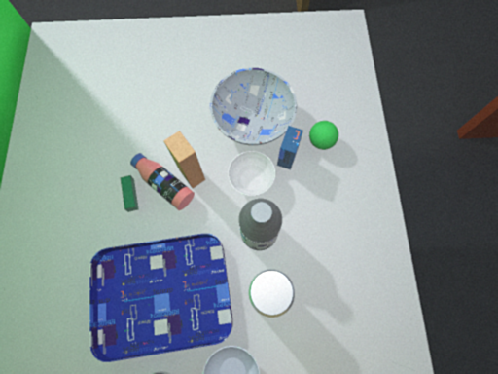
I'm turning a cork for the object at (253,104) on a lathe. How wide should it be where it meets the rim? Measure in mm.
156
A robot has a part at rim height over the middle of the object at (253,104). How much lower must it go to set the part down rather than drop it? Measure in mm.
61
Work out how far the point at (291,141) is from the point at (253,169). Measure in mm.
103
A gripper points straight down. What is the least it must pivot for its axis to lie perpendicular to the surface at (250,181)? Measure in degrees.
0
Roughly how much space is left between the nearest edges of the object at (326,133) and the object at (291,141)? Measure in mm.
22
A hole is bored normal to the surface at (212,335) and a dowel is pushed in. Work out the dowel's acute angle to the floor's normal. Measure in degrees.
0
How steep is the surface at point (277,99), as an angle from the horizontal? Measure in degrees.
48
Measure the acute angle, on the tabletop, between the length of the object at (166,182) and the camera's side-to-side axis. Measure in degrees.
40
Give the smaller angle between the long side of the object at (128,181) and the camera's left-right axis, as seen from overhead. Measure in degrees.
76
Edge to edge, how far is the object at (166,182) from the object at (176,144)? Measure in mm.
6
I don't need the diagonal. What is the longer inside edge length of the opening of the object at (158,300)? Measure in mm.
227
